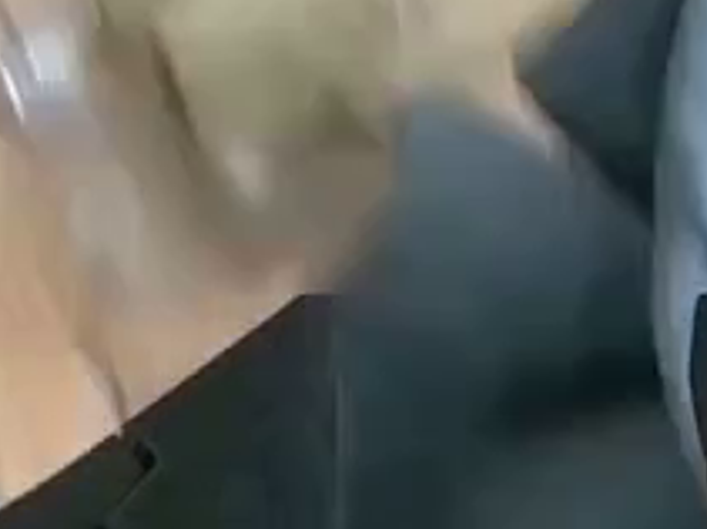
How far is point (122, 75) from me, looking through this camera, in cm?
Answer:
38.3 centimeters
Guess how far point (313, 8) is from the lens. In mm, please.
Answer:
260 millimeters
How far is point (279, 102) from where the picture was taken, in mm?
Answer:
264 millimeters
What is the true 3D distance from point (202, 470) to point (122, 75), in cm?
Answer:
33.1 centimeters
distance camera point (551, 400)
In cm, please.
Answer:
22.7 centimeters
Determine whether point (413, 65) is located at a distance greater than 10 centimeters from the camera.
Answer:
yes
